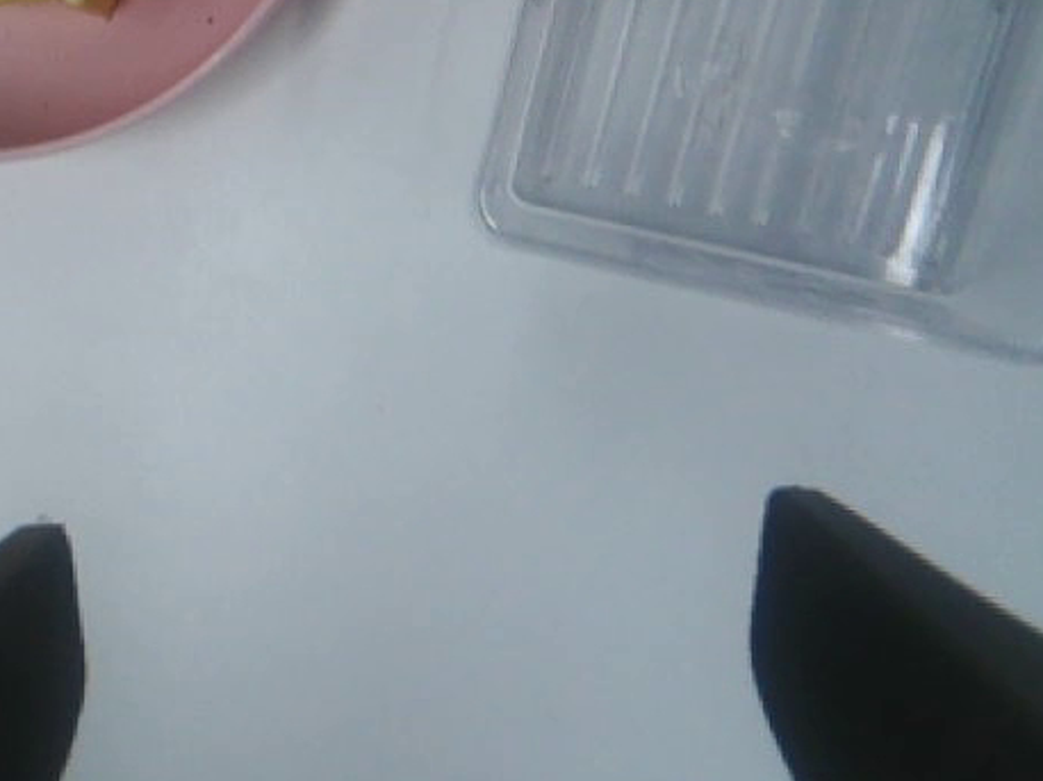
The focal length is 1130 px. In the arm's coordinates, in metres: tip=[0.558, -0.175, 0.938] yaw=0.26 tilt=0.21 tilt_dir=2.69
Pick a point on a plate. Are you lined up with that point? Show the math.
Plate: at (7, 99)
Where the gripper would land: (490, 249)
Error right in the image: about -0.130 m
Error up in the image: about 0.039 m
Image right, in the arm's axes = (cos(yaw), sin(yaw)) = (cos(0.26), sin(0.26)) = (0.966, 0.257)
Image up, in the arm's axes = (-sin(yaw), cos(yaw)) = (-0.257, 0.966)
Move = error right * image right + error up * image up = -0.130 * (0.966, 0.257) + 0.039 * (-0.257, 0.966) = (-0.136, 0.004) m
Goal = tip + move = (0.558, -0.175) + (-0.136, 0.004) = (0.422, -0.171) m
Distance to move = sqrt((-0.136)^2 + 0.004^2) = 0.136 m
Lined up (within 0.02 m)? 0.136 >= 0.02, so no
